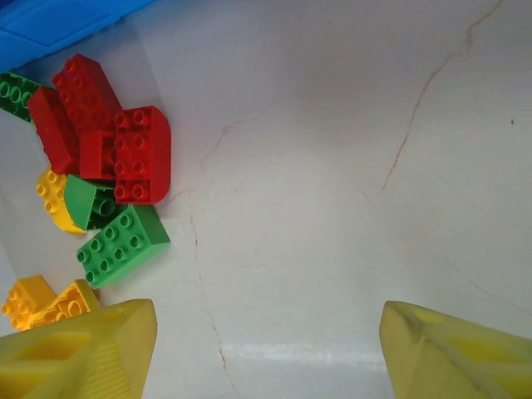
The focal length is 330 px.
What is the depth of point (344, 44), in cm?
18.1
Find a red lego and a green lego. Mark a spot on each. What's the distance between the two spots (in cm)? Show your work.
Red lego: pixel (56, 132), depth: about 22.6 cm
Green lego: pixel (89, 201), depth: about 21.3 cm
Gap across the image: about 5.7 cm
Depth gap = 22.6 - 21.3 = 1.3 cm
Distance = sqrt(gap across the image^2 + depth gap^2) = sqrt(5.7^2 + 1.3^2) = 5.8 cm
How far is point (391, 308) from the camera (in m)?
0.089
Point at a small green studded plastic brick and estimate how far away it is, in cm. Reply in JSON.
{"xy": [135, 236], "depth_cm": 20.8}
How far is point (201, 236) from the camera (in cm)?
21.6
